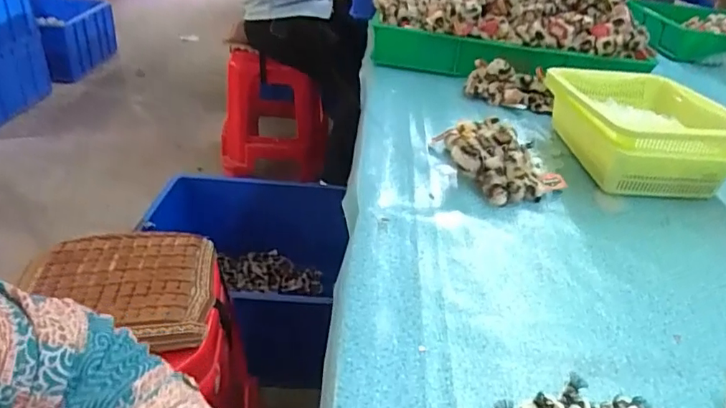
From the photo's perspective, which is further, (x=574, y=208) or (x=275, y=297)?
(x=275, y=297)

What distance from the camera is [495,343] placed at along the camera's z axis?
43.9 centimetres

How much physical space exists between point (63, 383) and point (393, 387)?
21.4cm

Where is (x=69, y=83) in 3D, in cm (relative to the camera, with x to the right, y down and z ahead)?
(-121.2, -50.2, 228.8)

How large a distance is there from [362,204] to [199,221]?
106.7 cm

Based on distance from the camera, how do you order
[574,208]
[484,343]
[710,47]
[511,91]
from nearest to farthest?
[484,343], [574,208], [511,91], [710,47]

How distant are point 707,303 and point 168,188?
138.9 centimetres

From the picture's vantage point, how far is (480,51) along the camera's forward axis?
2.923 feet

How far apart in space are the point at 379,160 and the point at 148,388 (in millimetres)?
431

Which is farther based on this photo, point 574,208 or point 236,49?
point 236,49

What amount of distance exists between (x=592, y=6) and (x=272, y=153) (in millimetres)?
1370

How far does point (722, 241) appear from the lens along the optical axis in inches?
22.79

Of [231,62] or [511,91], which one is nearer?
[511,91]

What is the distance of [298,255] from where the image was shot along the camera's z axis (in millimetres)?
1595

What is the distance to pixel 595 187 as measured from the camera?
26.10 inches

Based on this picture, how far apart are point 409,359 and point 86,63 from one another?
230.4 cm

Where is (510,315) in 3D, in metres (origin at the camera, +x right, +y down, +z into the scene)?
(0.134, 0.101, 0.468)

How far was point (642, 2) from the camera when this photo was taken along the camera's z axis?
1392 mm

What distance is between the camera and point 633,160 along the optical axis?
23.71 inches

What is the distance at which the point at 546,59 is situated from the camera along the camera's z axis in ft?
2.88

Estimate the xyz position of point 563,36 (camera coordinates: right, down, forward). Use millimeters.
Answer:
(358, -300, 901)

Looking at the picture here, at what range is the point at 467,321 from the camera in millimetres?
459

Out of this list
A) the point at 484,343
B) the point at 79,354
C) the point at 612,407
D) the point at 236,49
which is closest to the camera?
the point at 79,354
